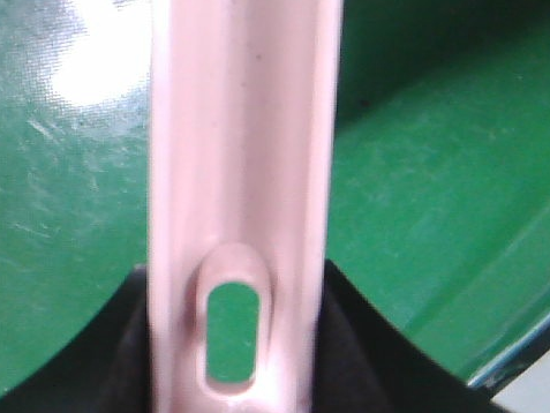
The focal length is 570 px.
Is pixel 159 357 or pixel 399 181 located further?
pixel 399 181

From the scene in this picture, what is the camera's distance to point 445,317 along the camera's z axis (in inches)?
9.02

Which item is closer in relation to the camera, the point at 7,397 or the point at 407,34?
the point at 7,397

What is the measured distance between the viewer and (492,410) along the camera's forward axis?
71 mm

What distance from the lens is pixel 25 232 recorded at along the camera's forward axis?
203 mm

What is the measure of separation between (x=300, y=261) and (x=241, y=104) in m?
0.033

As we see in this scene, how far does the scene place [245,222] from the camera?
11.6cm

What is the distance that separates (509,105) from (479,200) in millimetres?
35

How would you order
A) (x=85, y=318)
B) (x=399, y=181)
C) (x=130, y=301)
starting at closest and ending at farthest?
(x=130, y=301)
(x=399, y=181)
(x=85, y=318)

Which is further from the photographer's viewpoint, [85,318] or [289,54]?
[85,318]

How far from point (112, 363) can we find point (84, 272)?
14.6 cm

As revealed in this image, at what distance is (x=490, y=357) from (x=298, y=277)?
16.3cm

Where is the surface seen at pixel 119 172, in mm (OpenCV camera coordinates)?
(-53, -11, 189)

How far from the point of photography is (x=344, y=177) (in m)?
0.193

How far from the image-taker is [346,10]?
0.530 feet

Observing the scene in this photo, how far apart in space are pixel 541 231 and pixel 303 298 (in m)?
0.130

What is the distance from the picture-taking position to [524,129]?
0.601 feet

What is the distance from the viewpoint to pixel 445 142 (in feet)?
0.609

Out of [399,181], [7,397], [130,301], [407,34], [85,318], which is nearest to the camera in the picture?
[7,397]

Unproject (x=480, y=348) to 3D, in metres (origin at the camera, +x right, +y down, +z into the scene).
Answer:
(0.080, 0.056, 0.239)

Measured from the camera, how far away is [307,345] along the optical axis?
0.284 ft

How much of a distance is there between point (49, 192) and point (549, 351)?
19.0 cm

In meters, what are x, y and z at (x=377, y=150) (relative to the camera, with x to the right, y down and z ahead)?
(0.033, -0.018, 0.187)
